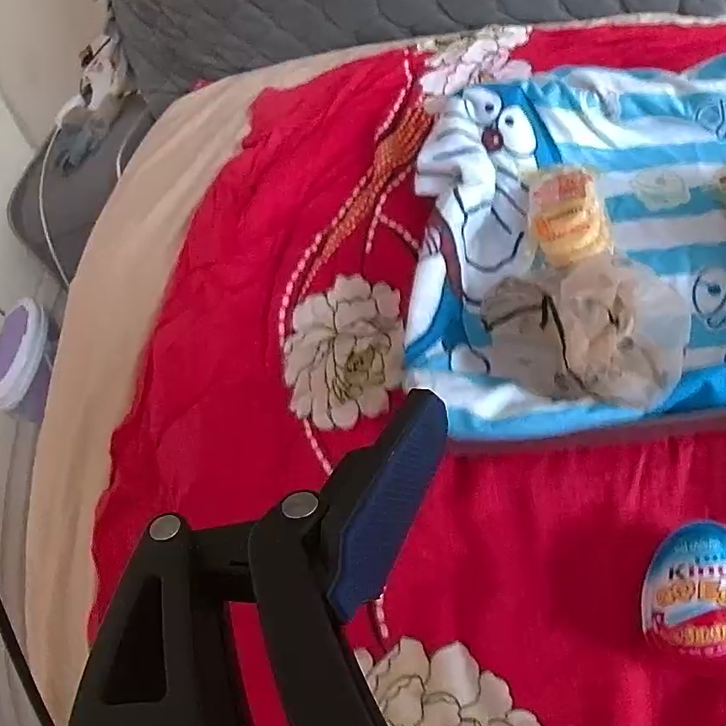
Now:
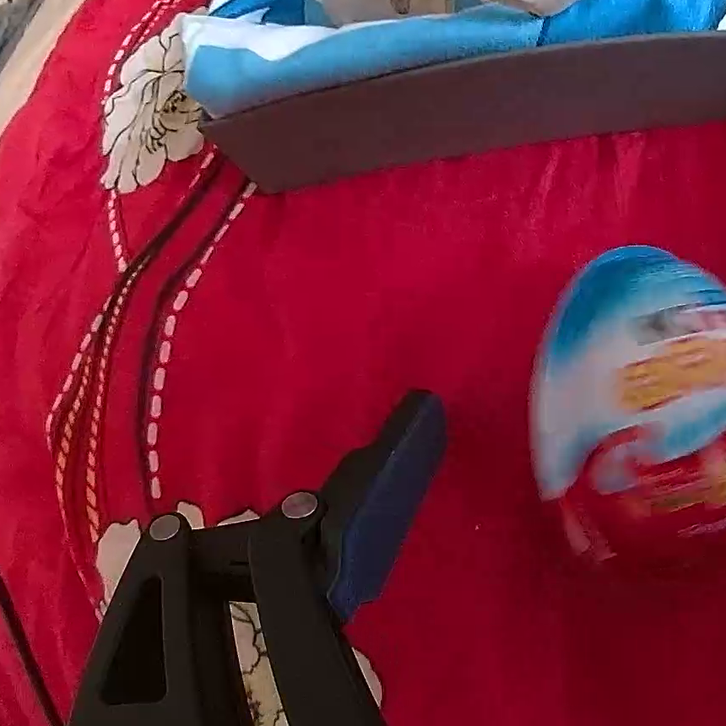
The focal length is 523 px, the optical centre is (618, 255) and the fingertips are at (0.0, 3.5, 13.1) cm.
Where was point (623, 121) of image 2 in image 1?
[683, 434]
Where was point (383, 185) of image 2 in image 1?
[537, 462]
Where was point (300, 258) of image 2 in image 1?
[490, 507]
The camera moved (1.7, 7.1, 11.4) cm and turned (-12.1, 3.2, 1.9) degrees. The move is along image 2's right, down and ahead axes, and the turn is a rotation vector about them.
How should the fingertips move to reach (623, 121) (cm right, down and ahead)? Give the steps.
Same point in image 1: (683, 434)
Lens distortion: too large to triangulate
Depth ≈ 13.6 cm
Right of the camera = (x − centre x) × depth / focal length = (623 − 618) × 13.6 / 523 = 0.1 cm
Down from the camera = (y − centre y) × depth / focal length = (121 − 255) × 13.6 / 523 = -3.5 cm
Offset = (right, down, depth) − fingertips = (0.1, -3.5, 13.6) − (0.0, 3.5, 13.1) = (0.1, -7.0, 0.5) cm
Between the fingers? no
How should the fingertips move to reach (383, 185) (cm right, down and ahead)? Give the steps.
Same point in image 1: (537, 462)
Lens distortion: too large to triangulate
Depth ≈ 13.0 cm
Right of the camera ≈ -6.3 cm
Down from the camera ≈ -1.9 cm
Offset = (right, down, depth) − fingertips = (-6.3, -1.9, 13.0) − (0.0, 3.5, 13.1) = (-6.3, -5.4, -0.1) cm
Between the fingers? no
